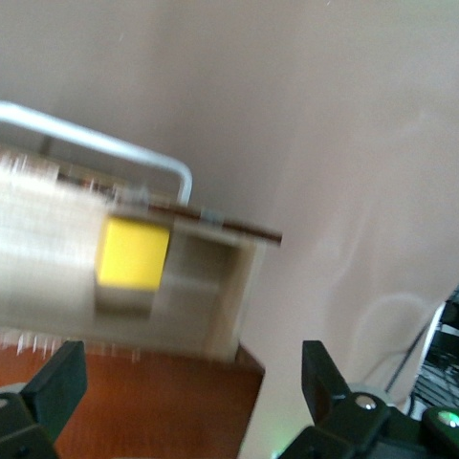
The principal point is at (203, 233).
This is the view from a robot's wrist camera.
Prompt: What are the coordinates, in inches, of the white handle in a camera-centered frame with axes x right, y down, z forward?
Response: -8.3, -5.1, 15.4

